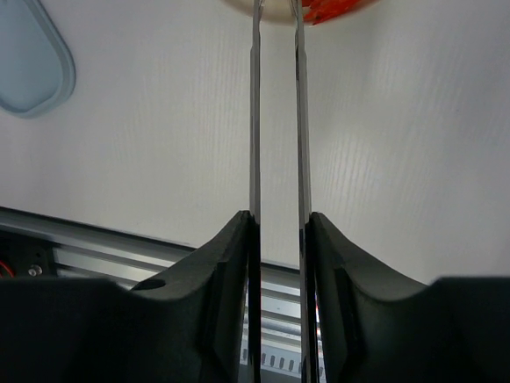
Along the gripper's pointing direction, how far is the fingertip plane from the blue lid in m? 0.19 m
teleop check: sideways distance from claw to the blue lid in m? Left by 0.22 m
